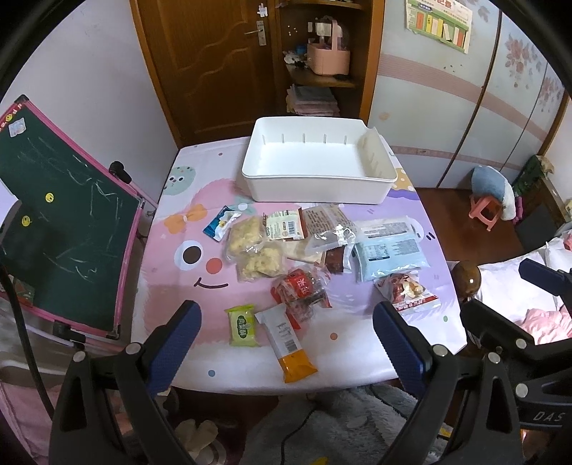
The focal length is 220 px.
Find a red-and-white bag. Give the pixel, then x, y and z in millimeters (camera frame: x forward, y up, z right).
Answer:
(408, 292), at (301, -78, 194)

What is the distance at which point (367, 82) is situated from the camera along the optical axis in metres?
0.725

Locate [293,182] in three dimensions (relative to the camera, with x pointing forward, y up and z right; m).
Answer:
(0.415, 0.115, 0.017)

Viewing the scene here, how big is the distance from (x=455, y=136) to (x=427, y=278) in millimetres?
1222

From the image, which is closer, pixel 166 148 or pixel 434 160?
pixel 434 160

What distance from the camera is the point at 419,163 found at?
3.833 feet

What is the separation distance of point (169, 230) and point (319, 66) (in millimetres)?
988

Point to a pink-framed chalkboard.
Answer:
[64, 222]

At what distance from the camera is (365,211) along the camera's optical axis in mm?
459

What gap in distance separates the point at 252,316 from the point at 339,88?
1.263m

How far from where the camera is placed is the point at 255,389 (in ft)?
0.971

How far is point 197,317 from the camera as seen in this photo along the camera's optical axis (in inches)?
4.04

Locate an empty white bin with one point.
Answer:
[318, 186]

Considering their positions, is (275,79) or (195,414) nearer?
(195,414)

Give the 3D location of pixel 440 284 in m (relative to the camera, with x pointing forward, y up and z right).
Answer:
(0.362, -0.085, 0.318)

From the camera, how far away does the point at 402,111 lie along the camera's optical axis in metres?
0.861

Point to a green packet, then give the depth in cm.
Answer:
(243,326), 33.6 cm

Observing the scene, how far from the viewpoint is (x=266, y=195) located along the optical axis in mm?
454

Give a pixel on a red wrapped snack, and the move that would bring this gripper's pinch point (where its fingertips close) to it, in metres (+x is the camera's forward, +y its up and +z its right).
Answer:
[300, 290], offset (0.208, -0.040, 0.026)

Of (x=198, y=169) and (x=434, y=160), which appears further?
(x=434, y=160)

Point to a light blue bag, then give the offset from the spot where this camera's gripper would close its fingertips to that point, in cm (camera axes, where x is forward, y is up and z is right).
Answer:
(390, 258), offset (23.9, 0.6, 19.3)

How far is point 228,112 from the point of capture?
4.658 ft

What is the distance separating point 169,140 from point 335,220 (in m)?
1.646
